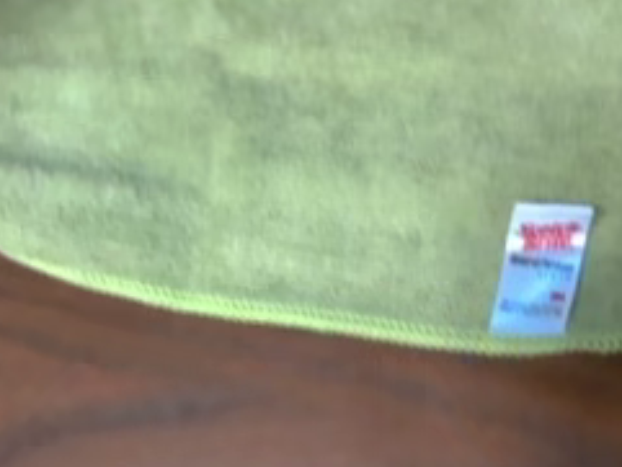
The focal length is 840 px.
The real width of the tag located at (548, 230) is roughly 20 mm.
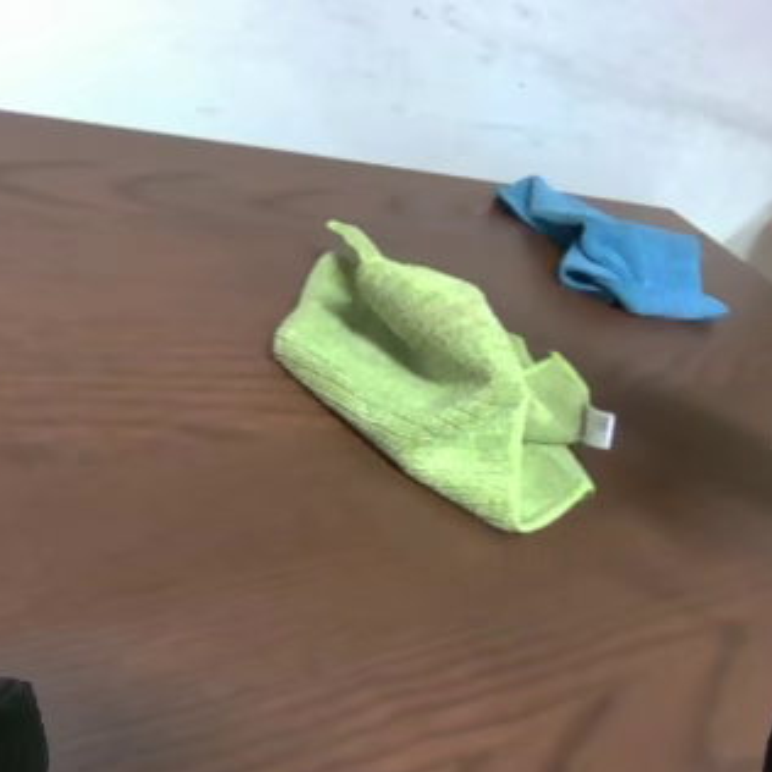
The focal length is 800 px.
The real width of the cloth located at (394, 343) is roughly 91 mm.
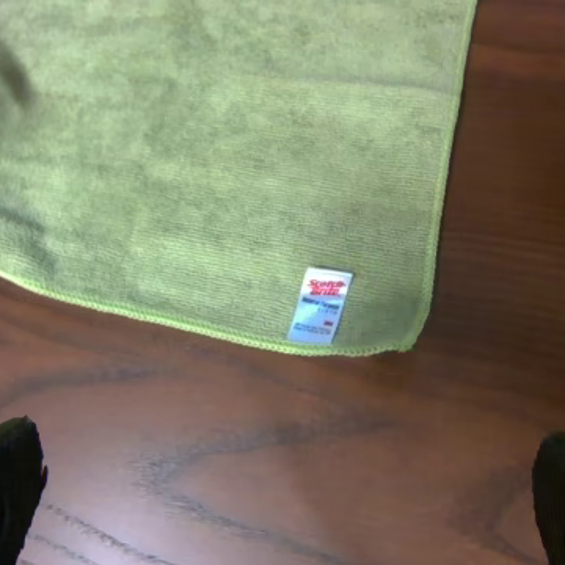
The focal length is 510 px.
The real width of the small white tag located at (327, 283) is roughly 20 mm.
